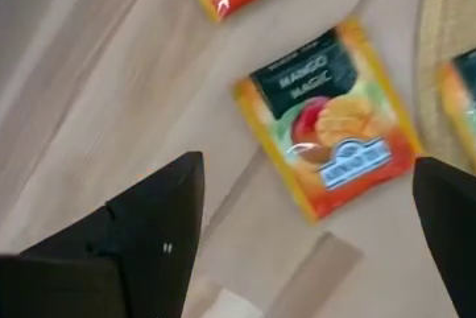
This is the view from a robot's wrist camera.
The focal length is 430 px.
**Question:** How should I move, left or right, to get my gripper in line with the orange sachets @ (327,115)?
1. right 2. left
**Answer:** 1

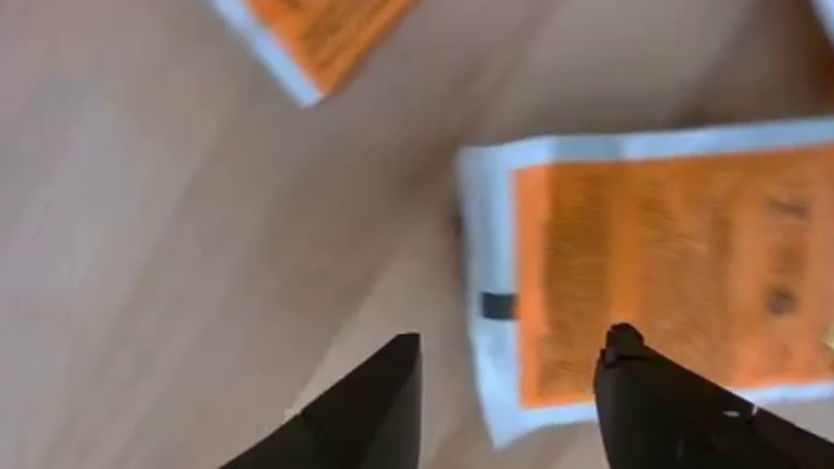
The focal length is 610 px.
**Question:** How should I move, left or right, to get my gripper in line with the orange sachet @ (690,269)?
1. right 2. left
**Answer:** 1

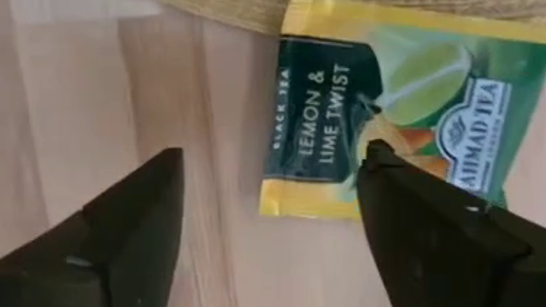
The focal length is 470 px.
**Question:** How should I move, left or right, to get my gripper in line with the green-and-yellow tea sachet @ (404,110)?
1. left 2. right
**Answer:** 2

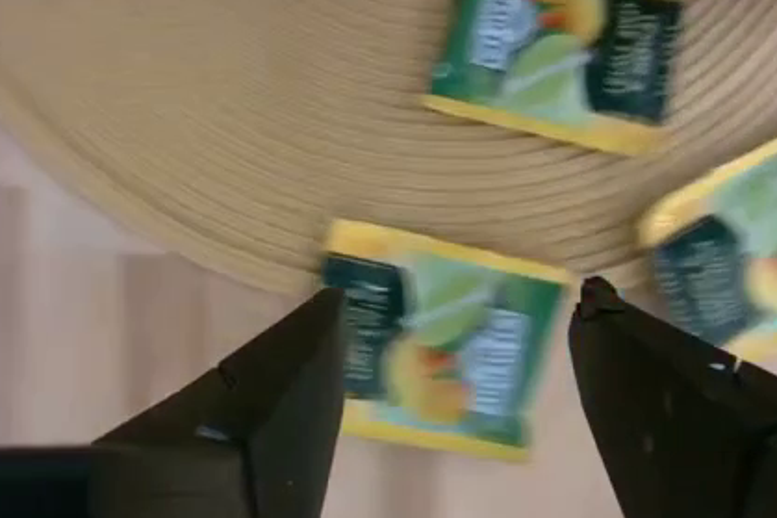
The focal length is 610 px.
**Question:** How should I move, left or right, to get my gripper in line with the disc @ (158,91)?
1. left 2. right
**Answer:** 1

